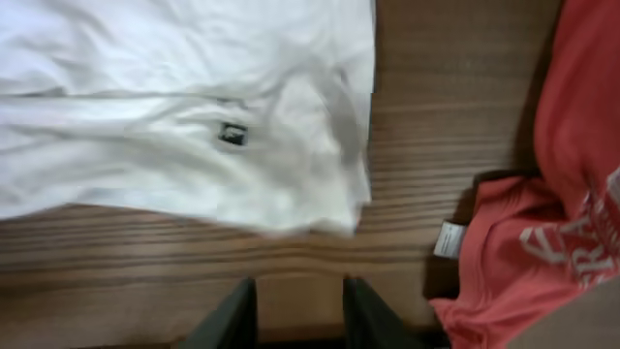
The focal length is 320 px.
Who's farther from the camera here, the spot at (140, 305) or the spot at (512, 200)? the spot at (140, 305)
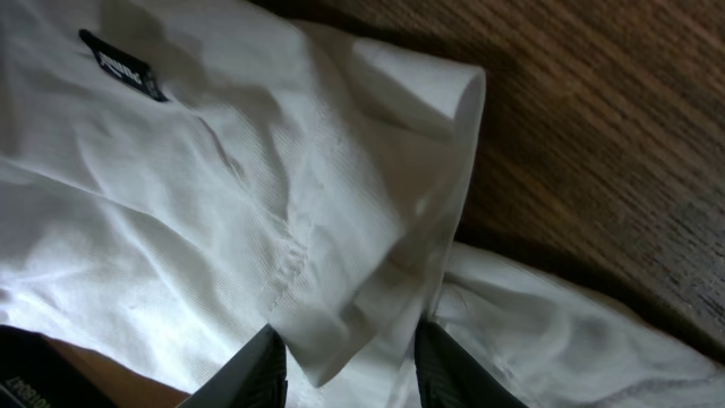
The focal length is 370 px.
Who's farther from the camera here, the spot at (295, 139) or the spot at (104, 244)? the spot at (104, 244)
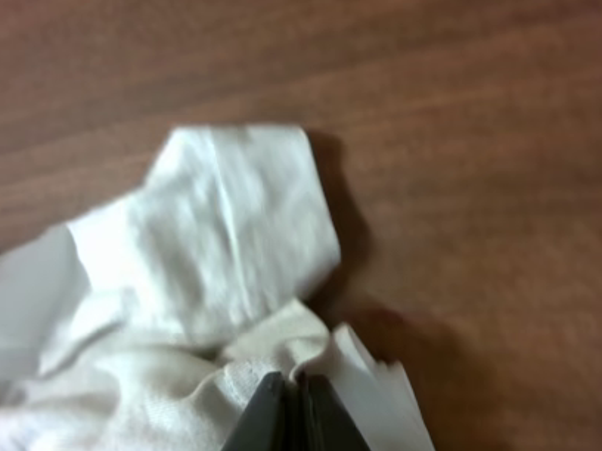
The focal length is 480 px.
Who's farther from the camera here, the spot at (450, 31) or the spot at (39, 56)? the spot at (39, 56)
